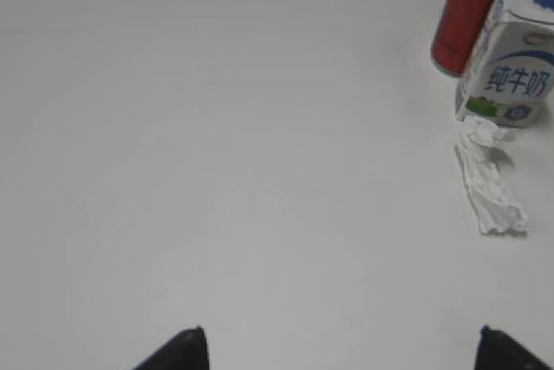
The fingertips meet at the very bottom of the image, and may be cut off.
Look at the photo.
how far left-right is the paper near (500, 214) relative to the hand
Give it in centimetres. right 12.5
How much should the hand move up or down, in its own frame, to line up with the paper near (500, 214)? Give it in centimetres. down 5.4
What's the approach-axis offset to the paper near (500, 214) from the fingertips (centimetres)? 26.4
